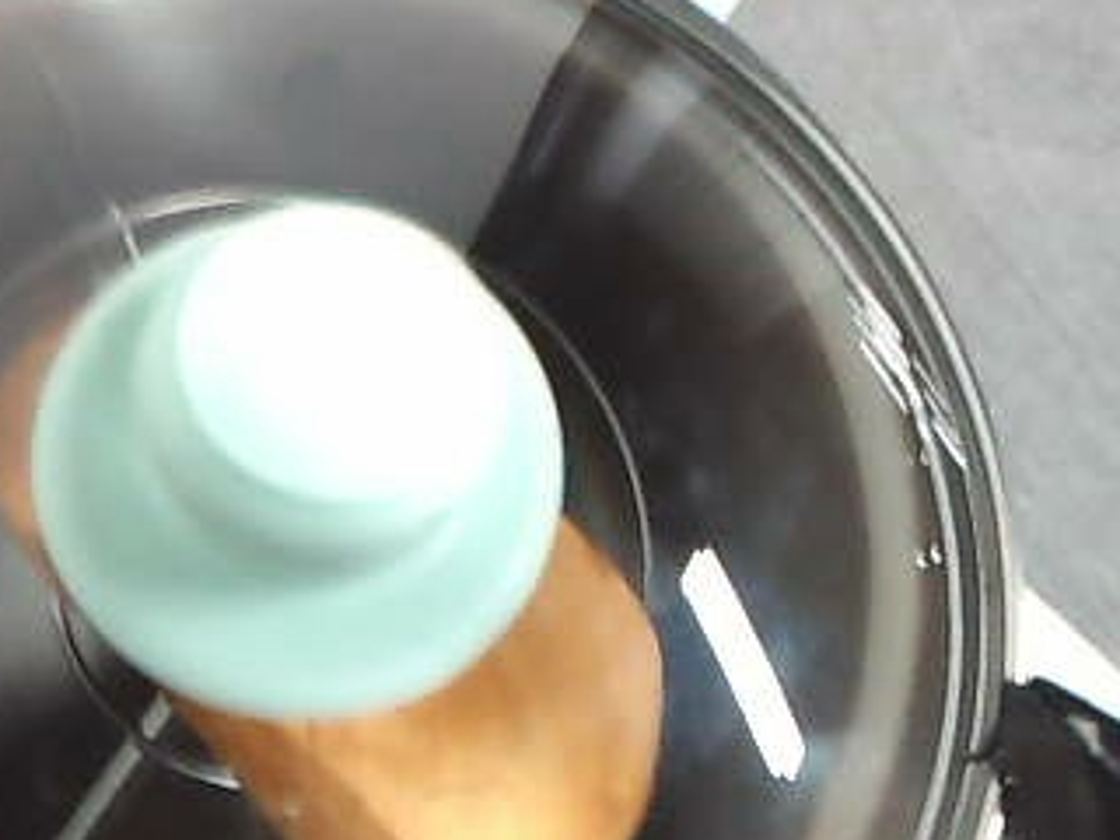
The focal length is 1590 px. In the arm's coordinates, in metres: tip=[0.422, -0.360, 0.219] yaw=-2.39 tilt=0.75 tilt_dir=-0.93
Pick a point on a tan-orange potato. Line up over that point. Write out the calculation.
Tan-orange potato: pixel (467, 740)
Where the gripper would land: (389, 805)
Gap right in the picture ~ 0.008 m
Gap up in the picture ~ 0.007 m
Picture right, in the arm's axes = (cos(yaw), sin(yaw)) = (cos(-2.39), sin(-2.39)) = (-0.731, -0.683)
Picture up, in the arm's axes = (-sin(yaw), cos(yaw)) = (0.683, -0.731)
Move = gap right * picture right + gap up * picture up = 0.008 * (-0.731, -0.683) + 0.007 * (0.683, -0.731) = (-0.001, -0.011) m
Goal = tip + move = (0.422, -0.360) + (-0.001, -0.011) = (0.421, -0.371) m
Length of the move = sqrt((-0.001)**2 + (-0.011)**2) = 0.011 m
Already lined up (within 0.02 m)? 0.011 < 0.02, so yes
